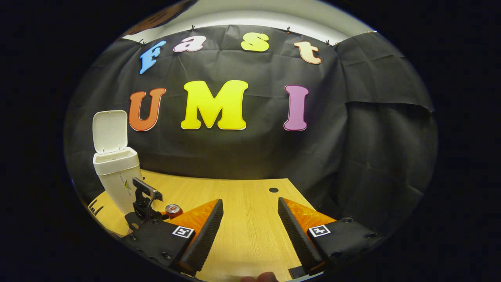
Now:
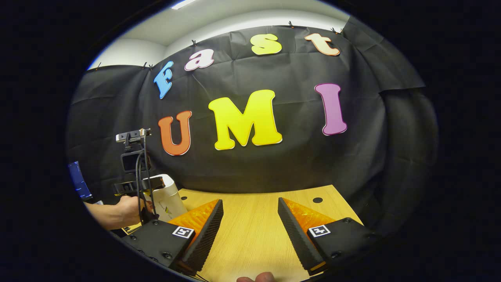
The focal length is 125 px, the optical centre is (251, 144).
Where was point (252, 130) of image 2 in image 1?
[219, 114]
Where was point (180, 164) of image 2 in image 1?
[142, 140]
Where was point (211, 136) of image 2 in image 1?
[179, 115]
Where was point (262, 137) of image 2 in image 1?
[228, 122]
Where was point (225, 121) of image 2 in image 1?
[196, 102]
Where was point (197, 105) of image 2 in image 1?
[173, 84]
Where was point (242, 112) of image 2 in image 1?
[214, 96]
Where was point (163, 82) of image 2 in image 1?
[148, 58]
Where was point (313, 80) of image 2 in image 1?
[286, 81]
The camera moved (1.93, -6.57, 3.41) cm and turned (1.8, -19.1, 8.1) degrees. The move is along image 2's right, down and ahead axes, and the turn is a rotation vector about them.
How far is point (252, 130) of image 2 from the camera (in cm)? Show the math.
In image 1: (219, 114)
Lens distortion: too large to triangulate
Depth by eye ≈ 63.2 cm
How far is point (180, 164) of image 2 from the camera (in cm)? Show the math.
In image 1: (142, 140)
Lens distortion: too large to triangulate
Depth by eye ≈ 73.2 cm
